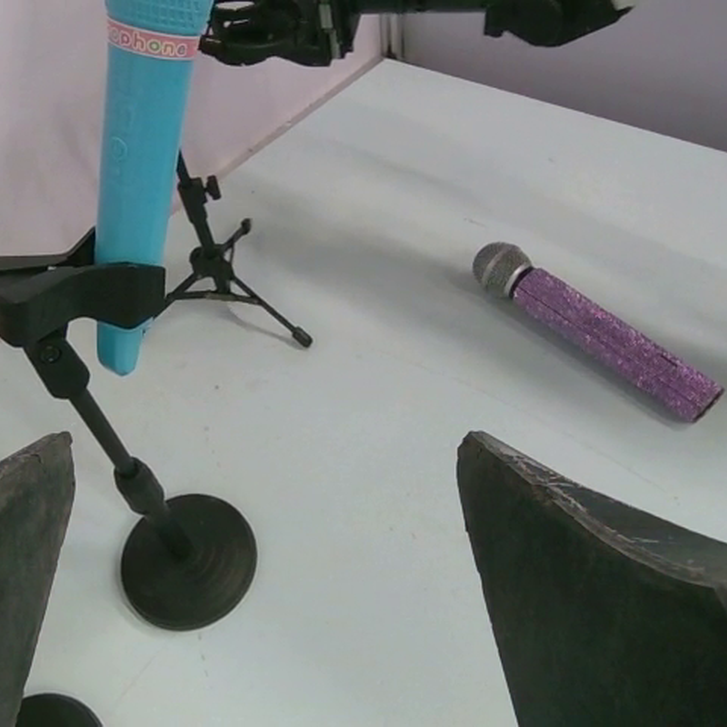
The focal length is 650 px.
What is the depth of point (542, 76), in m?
0.871
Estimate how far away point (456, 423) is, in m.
0.562
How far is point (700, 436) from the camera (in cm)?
51.6
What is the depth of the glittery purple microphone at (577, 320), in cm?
54.7
